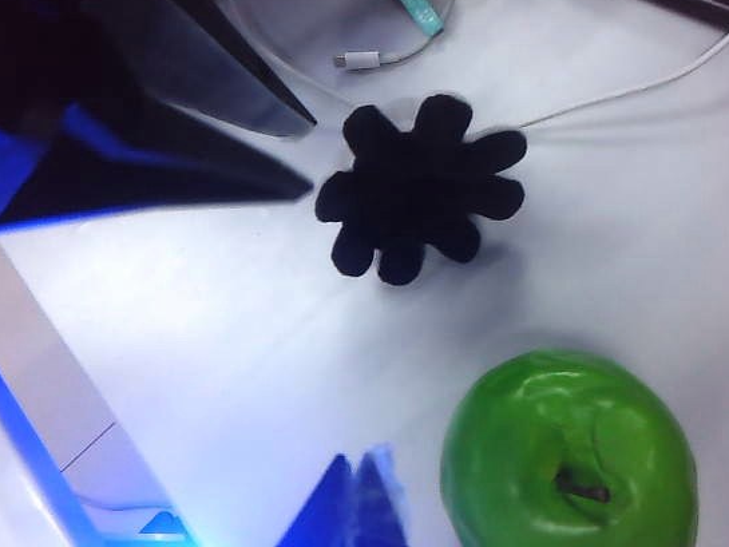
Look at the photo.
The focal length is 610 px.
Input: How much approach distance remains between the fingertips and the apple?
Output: 5.9 centimetres
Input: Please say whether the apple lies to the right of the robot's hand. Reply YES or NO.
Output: YES
